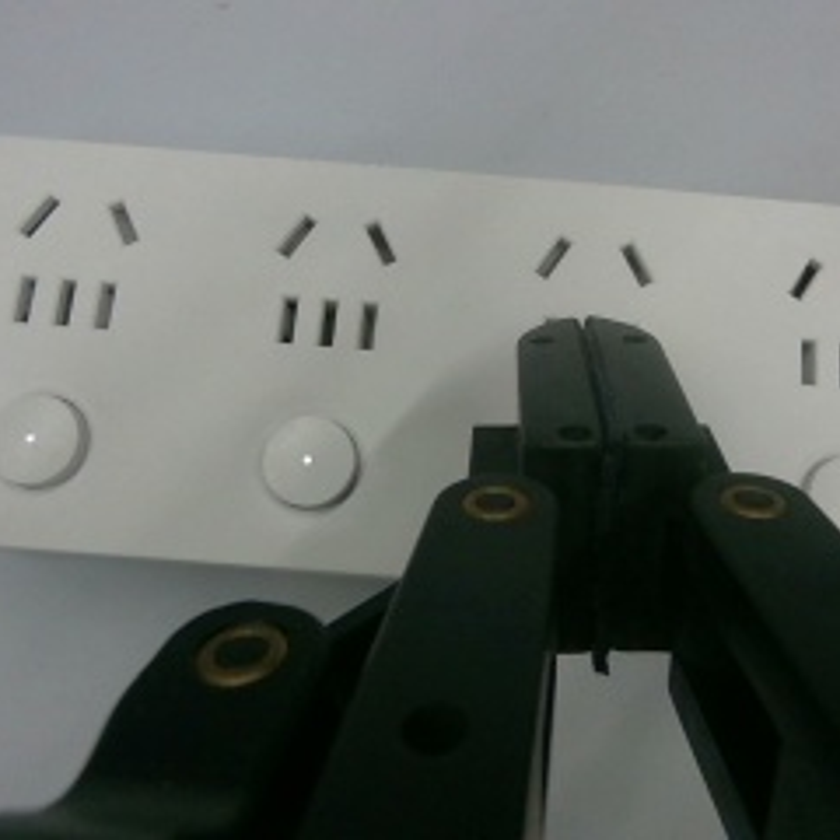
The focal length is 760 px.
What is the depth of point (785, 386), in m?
0.123
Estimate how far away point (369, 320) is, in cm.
12.5
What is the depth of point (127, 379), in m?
0.119
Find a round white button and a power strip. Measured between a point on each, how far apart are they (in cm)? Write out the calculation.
Round white button: at (36, 442), depth ≈ 11.5 cm
Power strip: at (187, 351), depth ≈ 12.0 cm
Offset in the image plane ≈ 2.5 cm
Depth offset = 12.0 - 11.5 = 0.5 cm
Distance = sqrt(offset in the image plane^2 + depth offset^2) = sqrt(2.5^2 + 0.5^2) = 2.5 cm
